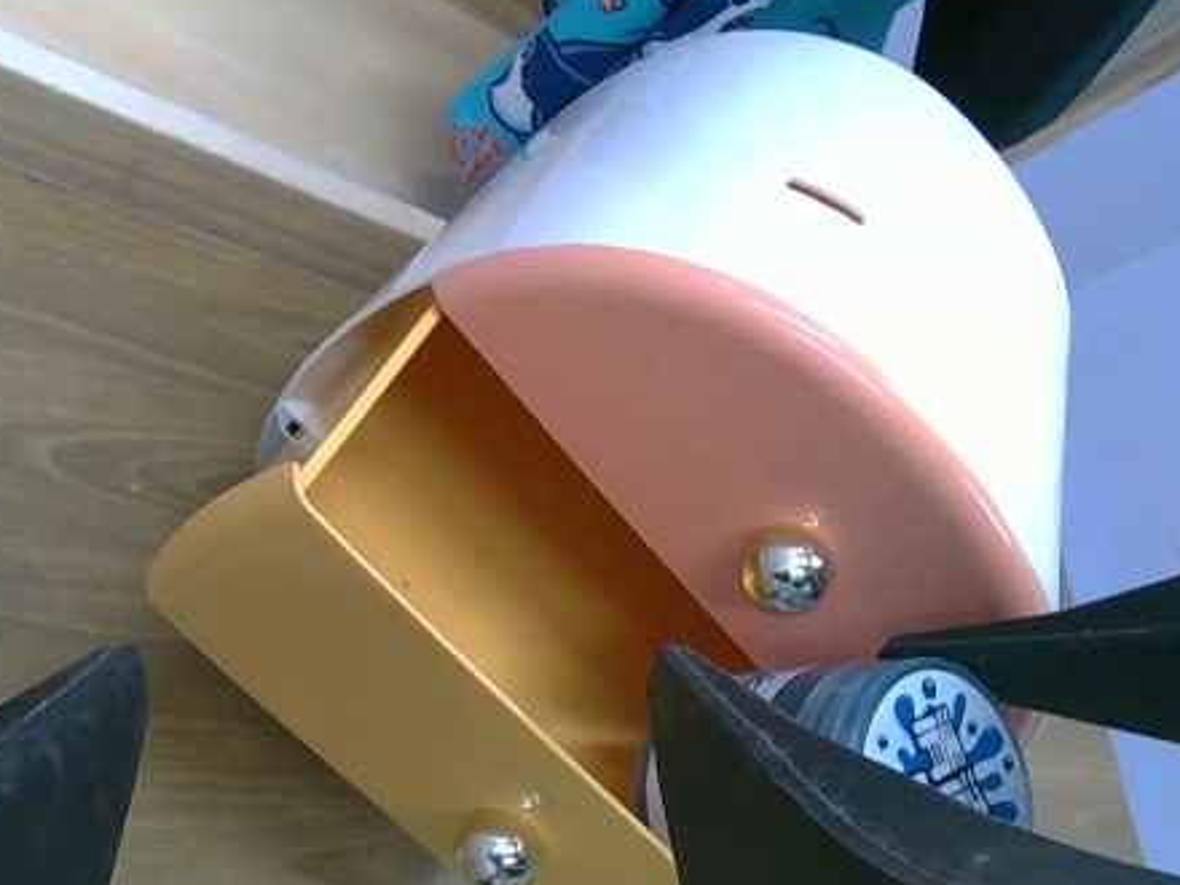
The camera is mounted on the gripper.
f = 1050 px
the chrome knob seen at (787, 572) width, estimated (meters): 0.021
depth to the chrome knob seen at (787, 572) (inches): 10.2
